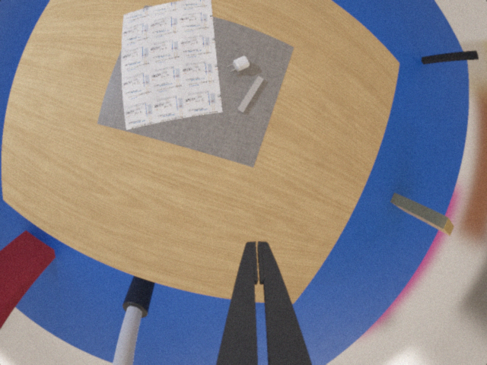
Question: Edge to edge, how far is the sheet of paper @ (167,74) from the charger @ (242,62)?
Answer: about 2.0 centimetres

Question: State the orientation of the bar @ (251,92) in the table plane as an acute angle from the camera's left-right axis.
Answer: about 60 deg

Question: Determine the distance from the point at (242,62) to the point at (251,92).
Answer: about 6.6 centimetres

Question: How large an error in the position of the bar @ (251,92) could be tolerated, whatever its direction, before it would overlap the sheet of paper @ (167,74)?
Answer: about 3.0 centimetres

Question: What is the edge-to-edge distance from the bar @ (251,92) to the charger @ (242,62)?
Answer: about 2.9 centimetres

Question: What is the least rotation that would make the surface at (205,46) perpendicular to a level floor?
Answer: about 90 deg

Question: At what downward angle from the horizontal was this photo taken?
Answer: about 71 deg

